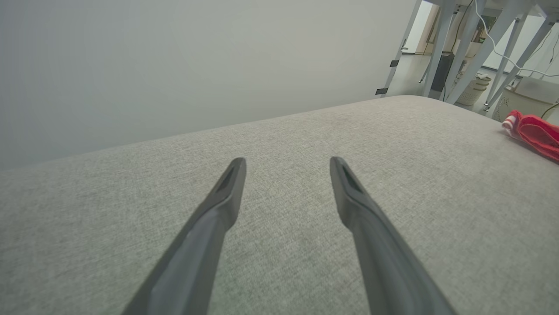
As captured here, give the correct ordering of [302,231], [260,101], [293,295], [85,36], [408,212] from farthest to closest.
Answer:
[260,101] > [85,36] > [408,212] > [302,231] > [293,295]

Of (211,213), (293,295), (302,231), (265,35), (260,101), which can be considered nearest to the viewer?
(211,213)

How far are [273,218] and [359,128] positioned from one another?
0.19 meters

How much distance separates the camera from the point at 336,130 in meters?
0.26

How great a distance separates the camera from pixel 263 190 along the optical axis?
0.15 meters

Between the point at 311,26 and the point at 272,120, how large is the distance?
316 mm

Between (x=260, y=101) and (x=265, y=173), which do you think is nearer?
(x=265, y=173)

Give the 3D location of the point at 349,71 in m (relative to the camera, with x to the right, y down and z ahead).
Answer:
(0.200, -0.225, 0.601)

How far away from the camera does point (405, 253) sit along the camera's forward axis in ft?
0.20

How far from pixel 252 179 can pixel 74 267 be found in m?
0.11

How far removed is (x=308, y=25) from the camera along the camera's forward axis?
460 mm

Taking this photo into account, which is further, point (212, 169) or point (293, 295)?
point (212, 169)

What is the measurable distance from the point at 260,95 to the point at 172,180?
0.37 meters

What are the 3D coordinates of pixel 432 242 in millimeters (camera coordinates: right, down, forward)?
(95, 57, 128)

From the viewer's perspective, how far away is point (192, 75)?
0.39m

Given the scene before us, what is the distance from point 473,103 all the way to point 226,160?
225.2 cm

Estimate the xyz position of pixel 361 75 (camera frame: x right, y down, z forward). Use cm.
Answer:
(24.8, -22.6, 63.5)

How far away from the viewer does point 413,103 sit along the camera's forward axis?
16.41 inches

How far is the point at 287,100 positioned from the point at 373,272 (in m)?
0.50

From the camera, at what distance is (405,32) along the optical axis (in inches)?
24.76

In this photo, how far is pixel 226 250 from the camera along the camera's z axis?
0.11 metres

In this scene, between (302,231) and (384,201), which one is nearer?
(302,231)

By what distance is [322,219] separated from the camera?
5.29 inches
